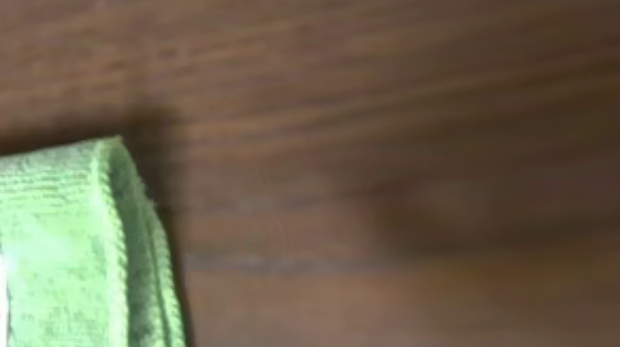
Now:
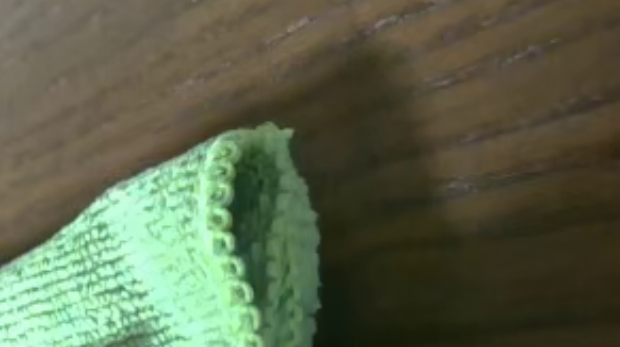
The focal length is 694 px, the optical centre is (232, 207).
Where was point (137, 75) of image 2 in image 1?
[5, 53]
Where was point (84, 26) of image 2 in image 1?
out of view
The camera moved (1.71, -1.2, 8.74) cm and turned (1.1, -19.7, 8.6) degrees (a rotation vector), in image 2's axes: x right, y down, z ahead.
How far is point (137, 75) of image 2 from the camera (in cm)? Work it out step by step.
Match in image 1: (5, 53)
Lens distortion: small
Corrected for the turn = (5, 53) rotated by (-1.1, 19.7, -8.6) degrees = (233, 91)
Disparity in x = 233 − 137 = 96 px
Pixels from centre = 233 − 232 = 1 px
Depth = (focal length × move right − pixels from centre × move ahead) ÷ disparity = (694 × 1.71 − 1 × 8.74) ÷ 96 = (1186.74 − 8.74) ÷ 96 = 1178 ÷ 96 = 12.3 cm
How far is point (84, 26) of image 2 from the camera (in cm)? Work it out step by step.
Match in image 1: out of view, so can't triangulate
Depth by eye ≈ 13.6 cm
